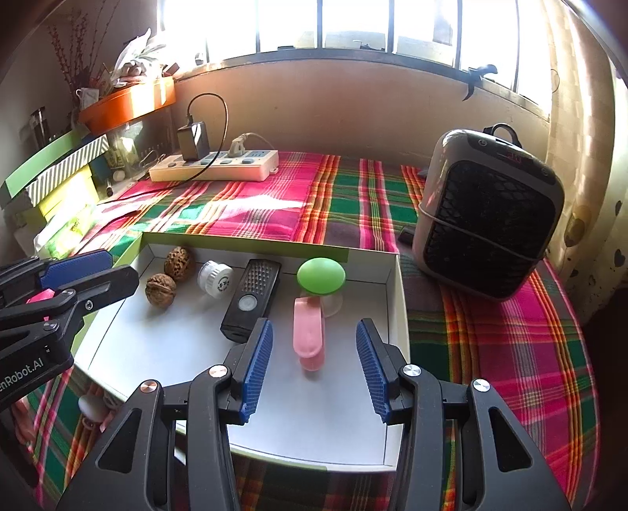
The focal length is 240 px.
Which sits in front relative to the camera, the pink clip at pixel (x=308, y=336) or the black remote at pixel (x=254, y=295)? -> The pink clip.
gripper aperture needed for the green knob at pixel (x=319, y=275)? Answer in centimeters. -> 3.2 cm.
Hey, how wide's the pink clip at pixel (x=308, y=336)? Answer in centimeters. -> 1.9 cm.
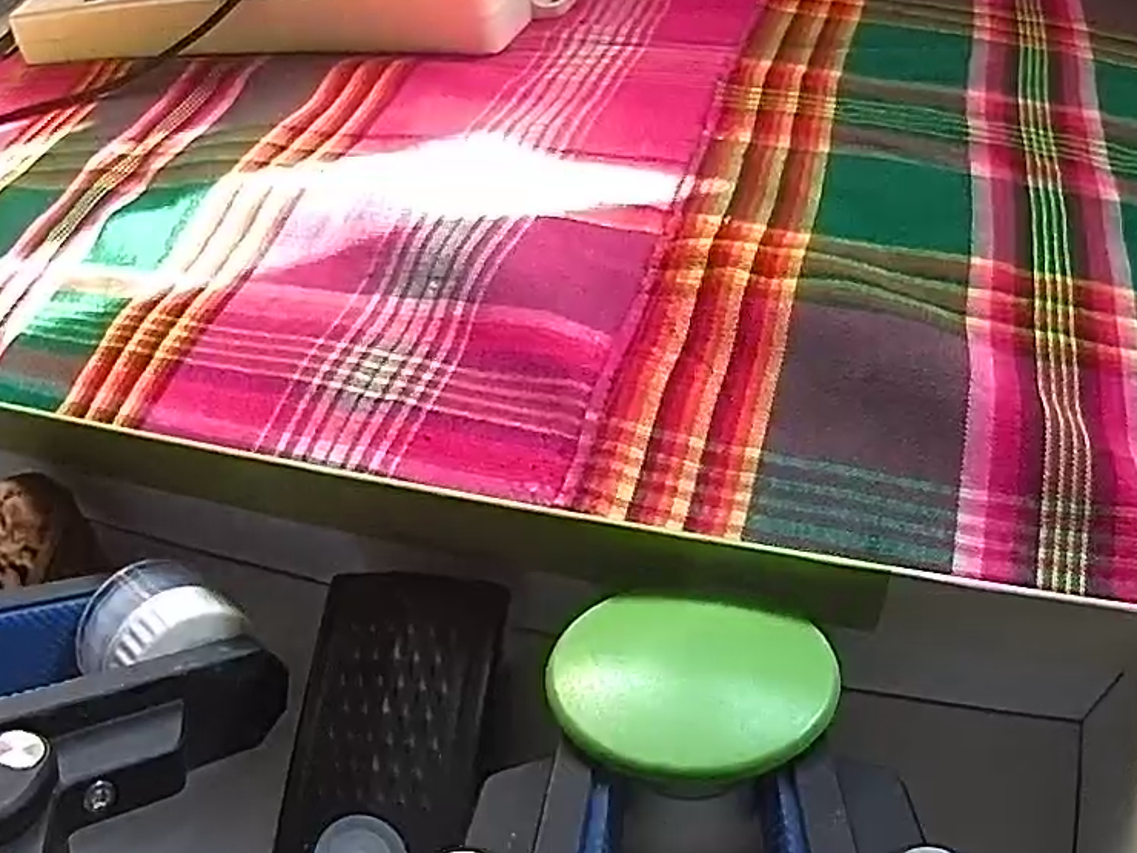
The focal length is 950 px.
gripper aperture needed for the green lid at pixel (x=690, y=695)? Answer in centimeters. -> 3.2 cm.
